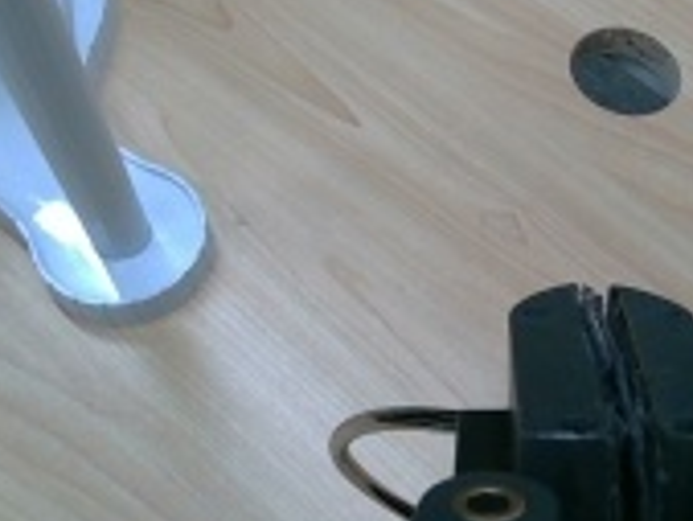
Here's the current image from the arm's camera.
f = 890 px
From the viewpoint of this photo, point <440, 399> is 31 cm away.
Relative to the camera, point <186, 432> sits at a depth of 31 cm.
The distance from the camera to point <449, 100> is 37 cm.
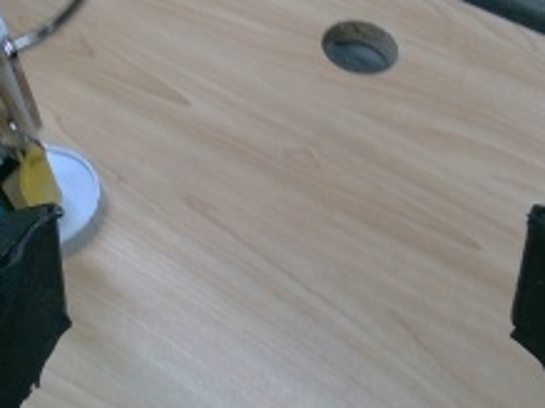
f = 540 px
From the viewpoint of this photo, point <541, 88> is 35 cm away.
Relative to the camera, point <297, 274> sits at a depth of 26 cm.
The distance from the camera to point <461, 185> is 30 cm.
